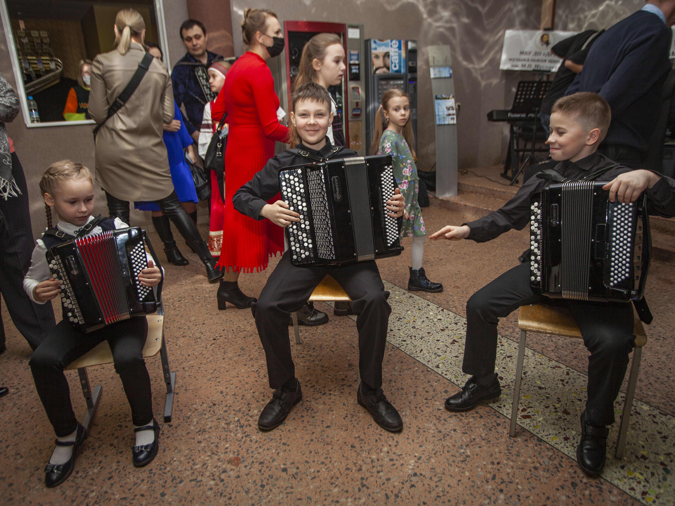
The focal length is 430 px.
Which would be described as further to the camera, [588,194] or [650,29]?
[650,29]

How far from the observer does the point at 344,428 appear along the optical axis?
5.59 ft

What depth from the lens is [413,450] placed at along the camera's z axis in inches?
62.5

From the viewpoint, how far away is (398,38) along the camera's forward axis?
16.7 ft

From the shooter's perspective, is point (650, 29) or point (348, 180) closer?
point (348, 180)

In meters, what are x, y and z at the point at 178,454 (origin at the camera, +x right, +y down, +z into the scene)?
(-0.59, 0.75, 1.61)

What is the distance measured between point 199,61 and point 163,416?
3091 millimetres

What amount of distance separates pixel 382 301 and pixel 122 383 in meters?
1.04

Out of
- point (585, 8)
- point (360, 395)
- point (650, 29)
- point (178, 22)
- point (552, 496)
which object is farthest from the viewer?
point (585, 8)

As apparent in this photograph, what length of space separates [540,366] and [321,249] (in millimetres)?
1200

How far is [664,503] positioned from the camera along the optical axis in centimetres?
134

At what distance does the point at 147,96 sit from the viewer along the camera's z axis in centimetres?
273

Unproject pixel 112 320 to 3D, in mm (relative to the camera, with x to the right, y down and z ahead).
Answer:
(-791, 239, 1522)

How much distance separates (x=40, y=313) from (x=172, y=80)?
2.55 m

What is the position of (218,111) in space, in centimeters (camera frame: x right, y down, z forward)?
(-69, -82, 252)

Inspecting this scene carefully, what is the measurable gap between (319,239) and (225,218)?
0.88 m

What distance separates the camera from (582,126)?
1606mm

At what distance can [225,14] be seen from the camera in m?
4.02

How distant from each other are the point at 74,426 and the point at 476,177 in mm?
4981

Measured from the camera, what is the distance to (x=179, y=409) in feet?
6.04

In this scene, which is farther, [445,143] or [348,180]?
[445,143]

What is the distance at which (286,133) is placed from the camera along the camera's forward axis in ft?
7.37

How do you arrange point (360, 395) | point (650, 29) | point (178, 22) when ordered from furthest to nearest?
point (178, 22) > point (650, 29) > point (360, 395)
